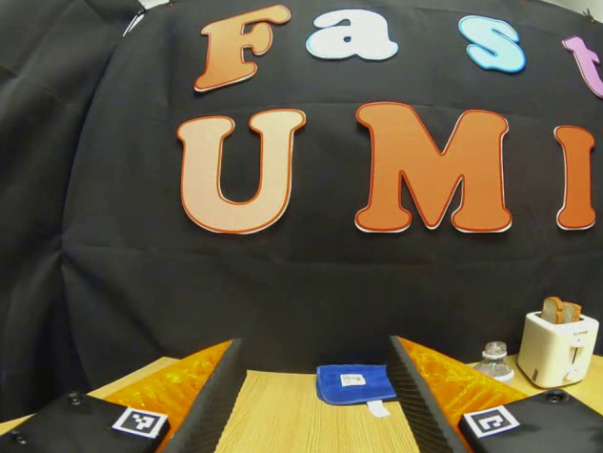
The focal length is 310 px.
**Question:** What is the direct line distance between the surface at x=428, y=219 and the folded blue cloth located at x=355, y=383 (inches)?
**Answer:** 16.7 in.

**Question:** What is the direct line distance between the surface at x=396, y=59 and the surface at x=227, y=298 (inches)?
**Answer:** 30.4 in.

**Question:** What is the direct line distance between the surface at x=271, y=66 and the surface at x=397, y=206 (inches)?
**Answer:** 19.6 in.

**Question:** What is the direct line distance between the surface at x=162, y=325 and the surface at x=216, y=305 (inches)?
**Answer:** 6.8 in.

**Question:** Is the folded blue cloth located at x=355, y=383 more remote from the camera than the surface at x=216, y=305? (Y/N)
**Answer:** N.

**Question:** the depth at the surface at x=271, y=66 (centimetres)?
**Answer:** 66.6 cm.

